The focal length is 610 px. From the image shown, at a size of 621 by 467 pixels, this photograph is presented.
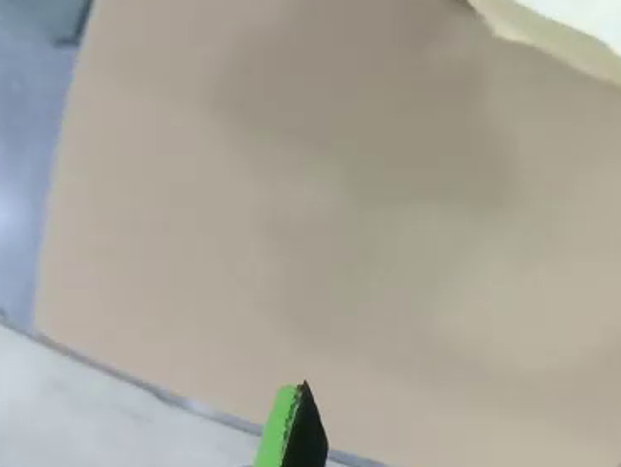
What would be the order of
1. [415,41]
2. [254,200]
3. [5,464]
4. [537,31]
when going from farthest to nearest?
1. [5,464]
2. [254,200]
3. [415,41]
4. [537,31]

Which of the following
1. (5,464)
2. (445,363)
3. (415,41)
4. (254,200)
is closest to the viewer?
(415,41)

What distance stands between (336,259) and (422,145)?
0.114 m

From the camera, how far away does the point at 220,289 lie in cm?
50.7

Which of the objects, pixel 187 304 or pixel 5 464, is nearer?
pixel 187 304

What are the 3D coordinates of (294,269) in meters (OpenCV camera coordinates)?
(-0.013, 0.029, 0.491)

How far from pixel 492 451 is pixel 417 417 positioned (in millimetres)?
90

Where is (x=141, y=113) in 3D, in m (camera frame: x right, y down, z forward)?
(-0.131, -0.091, 0.452)

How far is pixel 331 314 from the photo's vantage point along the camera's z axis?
1.659 feet

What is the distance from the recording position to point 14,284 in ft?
5.506

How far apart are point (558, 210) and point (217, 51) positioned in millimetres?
287

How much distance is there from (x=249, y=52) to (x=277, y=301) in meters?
0.203

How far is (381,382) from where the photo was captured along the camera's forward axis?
52.9 cm

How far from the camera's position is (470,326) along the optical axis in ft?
1.634

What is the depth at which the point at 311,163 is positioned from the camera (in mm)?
455

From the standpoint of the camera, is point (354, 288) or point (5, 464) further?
point (5, 464)

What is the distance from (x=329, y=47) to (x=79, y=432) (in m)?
1.843

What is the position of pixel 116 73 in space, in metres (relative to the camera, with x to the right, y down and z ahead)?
(-0.150, -0.120, 0.442)

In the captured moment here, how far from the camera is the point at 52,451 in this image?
192.7cm

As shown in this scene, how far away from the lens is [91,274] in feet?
1.688

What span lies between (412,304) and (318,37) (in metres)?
0.226

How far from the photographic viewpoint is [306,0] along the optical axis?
1.335 ft

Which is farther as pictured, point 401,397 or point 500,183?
point 401,397
